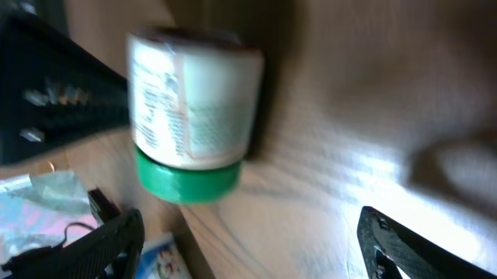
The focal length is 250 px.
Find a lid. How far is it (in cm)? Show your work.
Pixel: (182, 186)
Opposite edges: (137, 172), (235, 186)
Size in the image = √((235 − 137)² + (186 − 172)²) = 99 px
True size ≈ 5.5 cm
Depth = focal length × true size ÷ size in the image = 250 × 5.5 ÷ 99 = 13.9 cm
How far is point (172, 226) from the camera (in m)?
0.296
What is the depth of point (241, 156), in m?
0.139
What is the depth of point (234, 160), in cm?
13.5
